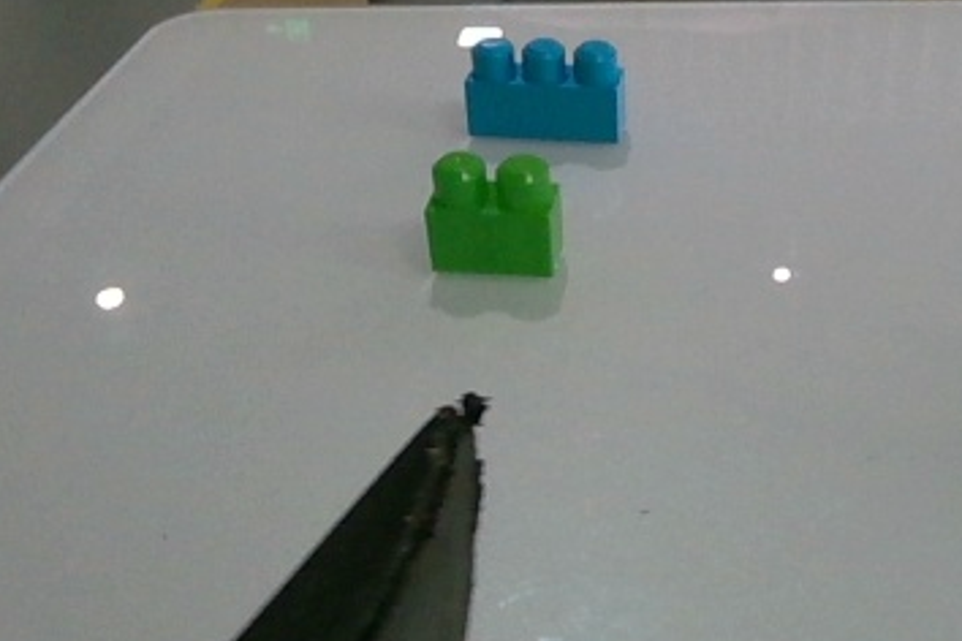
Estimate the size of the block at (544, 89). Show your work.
Real size ≈ 9.7 cm
Edge pixels: (465, 85), (623, 93)
Size in pixels = sqrt((623 - 465)^2 + (93 - 85)^2) = 158 px
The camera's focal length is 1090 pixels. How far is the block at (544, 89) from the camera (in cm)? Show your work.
Distance from the camera = focal length * real size / size in pixels = 1090 * 9.7 / 158 = 66.9 cm
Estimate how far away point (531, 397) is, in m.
0.48
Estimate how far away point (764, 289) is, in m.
0.55
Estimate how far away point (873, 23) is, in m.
0.86
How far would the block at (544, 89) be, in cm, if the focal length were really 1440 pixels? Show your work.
Distance from the camera = focal length * real size / size in pixels = 1440 * 9.7 / 158 = 88.4 cm
